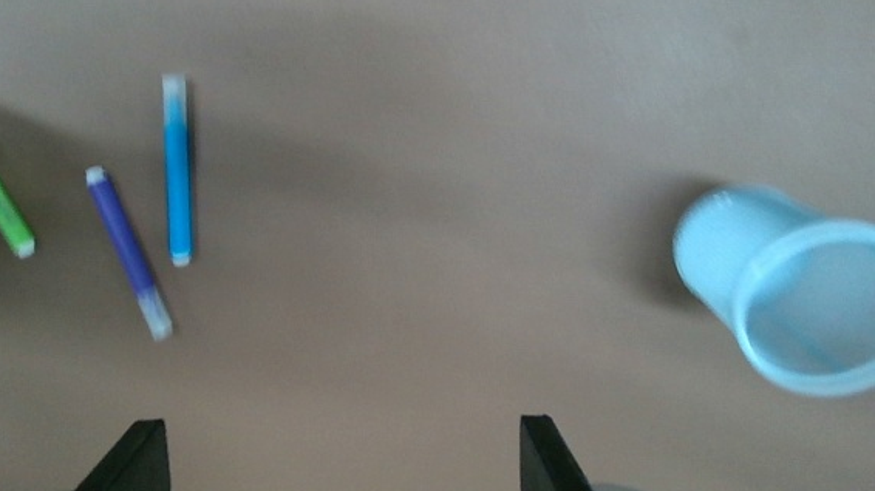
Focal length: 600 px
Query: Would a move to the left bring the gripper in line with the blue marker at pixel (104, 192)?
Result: yes
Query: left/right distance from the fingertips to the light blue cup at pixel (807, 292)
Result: Probably 271 millimeters to the right.
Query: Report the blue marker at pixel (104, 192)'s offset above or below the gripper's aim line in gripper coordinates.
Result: It's 41 millimeters up.
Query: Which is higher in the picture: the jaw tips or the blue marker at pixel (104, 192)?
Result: In the picture, the blue marker at pixel (104, 192) appears higher than the jaw tips.
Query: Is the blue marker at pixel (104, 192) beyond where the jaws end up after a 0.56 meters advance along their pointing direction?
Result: no
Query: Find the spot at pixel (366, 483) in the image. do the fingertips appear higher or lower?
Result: In the image, the fingertips appear higher than the spot at pixel (366, 483).
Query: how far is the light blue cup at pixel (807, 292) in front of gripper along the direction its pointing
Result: About 194 millimeters along the axis.
